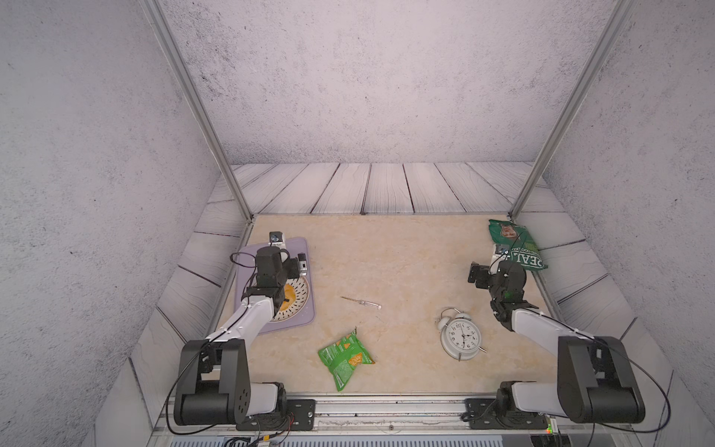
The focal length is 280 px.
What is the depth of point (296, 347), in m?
0.866
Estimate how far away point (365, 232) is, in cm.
119.1
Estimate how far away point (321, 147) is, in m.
1.029
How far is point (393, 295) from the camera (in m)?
0.988
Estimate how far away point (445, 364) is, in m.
0.835
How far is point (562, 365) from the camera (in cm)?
46.3
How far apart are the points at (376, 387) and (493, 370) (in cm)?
34.5
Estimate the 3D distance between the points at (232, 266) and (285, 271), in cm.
46.4
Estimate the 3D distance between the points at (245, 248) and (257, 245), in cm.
4.4
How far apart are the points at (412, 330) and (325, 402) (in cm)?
32.8
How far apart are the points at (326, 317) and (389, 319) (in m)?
0.211
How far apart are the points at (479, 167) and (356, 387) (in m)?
0.888
